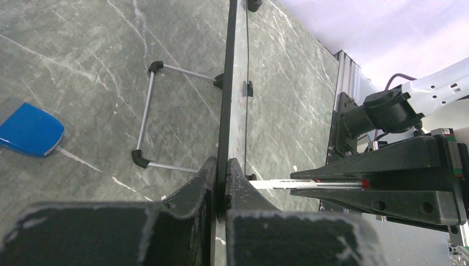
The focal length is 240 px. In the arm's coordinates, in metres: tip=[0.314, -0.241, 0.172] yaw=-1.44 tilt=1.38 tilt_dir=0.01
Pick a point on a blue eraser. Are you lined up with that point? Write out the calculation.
Blue eraser: pixel (31, 130)
Going straight down, the gripper lands at: (153, 202)
Offset right in the image ~ -0.130 m
Offset up in the image ~ 0.050 m
Image right, in the arm's axes = (cos(yaw), sin(yaw)) = (cos(-1.44), sin(-1.44)) = (0.130, -0.991)
Image up, in the arm's axes = (-sin(yaw), cos(yaw)) = (0.991, 0.130)
Move = offset right * image right + offset up * image up = -0.130 * (0.130, -0.991) + 0.050 * (0.991, 0.130) = (0.033, 0.135) m
Target = tip + move = (0.314, -0.241) + (0.033, 0.135) = (0.347, -0.106) m
Distance to move = sqrt(0.033**2 + 0.135**2) = 0.139 m
Lined up (within 0.02 m)? 0.139 >= 0.02, so no
